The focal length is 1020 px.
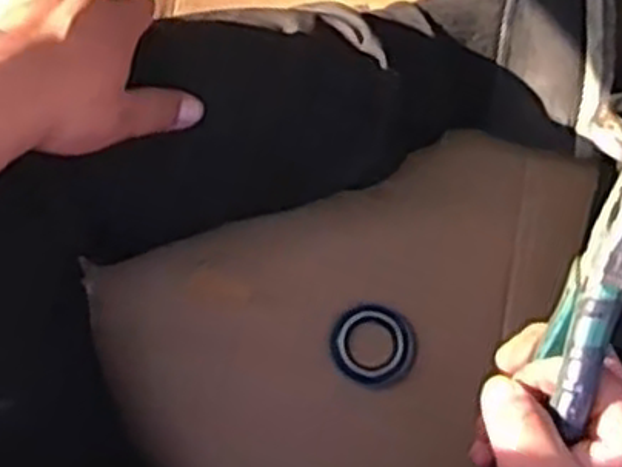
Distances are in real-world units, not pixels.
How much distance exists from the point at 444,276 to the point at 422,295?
0.069ft

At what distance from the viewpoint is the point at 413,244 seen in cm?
74.4

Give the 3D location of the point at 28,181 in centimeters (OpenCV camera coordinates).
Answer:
(-15.5, -2.9, 55.4)

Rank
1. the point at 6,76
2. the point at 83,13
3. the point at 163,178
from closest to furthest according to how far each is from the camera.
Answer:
the point at 6,76 < the point at 83,13 < the point at 163,178

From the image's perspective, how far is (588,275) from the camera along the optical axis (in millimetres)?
503

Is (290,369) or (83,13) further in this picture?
(290,369)

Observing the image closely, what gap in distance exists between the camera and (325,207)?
728 millimetres

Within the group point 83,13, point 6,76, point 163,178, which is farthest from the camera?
point 163,178

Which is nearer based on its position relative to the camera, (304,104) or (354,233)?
(304,104)

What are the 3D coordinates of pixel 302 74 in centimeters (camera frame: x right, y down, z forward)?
(-0.5, -10.2, 65.1)

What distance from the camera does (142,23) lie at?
23.77 inches

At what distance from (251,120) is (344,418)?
224mm

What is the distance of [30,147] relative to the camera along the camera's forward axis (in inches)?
20.77

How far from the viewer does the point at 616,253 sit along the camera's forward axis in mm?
493

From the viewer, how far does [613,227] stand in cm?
49.4

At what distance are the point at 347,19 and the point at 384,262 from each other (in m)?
0.178

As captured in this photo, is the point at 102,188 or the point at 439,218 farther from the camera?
the point at 439,218

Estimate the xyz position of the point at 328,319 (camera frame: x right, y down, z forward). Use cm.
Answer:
(1.2, 6.1, 72.9)

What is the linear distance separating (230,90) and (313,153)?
3.36 inches

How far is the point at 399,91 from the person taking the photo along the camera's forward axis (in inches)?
26.83

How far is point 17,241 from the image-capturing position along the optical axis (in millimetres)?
555

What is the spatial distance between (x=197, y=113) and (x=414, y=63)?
0.504 feet

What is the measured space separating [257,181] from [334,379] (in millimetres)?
155
